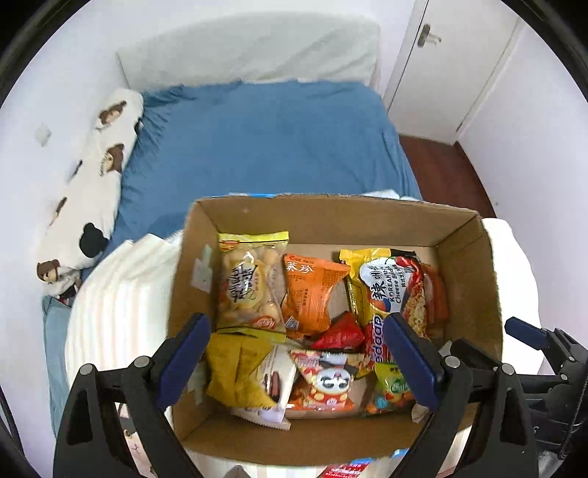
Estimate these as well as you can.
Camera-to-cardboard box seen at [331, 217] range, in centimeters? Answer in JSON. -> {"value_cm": 23.6}
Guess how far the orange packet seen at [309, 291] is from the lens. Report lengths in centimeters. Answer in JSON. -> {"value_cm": 24.8}
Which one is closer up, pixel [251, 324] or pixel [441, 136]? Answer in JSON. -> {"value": "pixel [251, 324]"}
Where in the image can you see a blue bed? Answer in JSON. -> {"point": [265, 140]}
